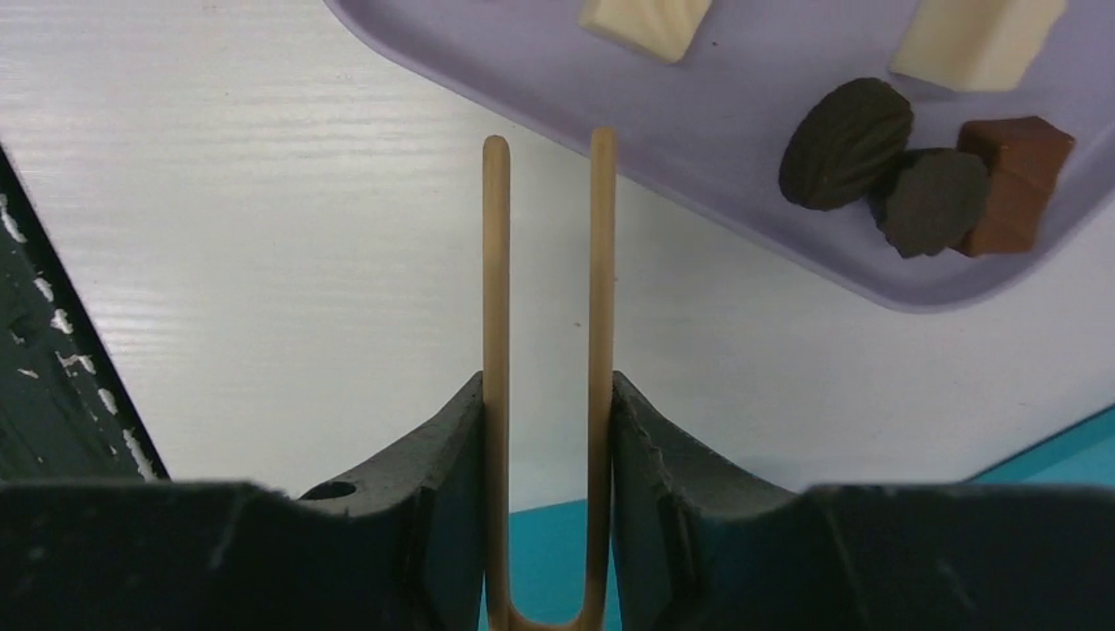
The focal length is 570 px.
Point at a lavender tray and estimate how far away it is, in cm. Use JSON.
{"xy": [706, 112], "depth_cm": 15.2}
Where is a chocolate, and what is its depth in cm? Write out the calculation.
Pixel: (846, 147)
Endpoints: (809, 112), (878, 181)
Size in pixels = √((878 − 809)² + (181 − 112)²) = 98 px
Actual size ≈ 2.5 cm
Depth = focal length × actual size ÷ size in pixels = 570 × 2.5 ÷ 98 = 14.5 cm
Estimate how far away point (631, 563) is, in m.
0.094
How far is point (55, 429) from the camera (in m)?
0.209
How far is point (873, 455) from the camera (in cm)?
22.4
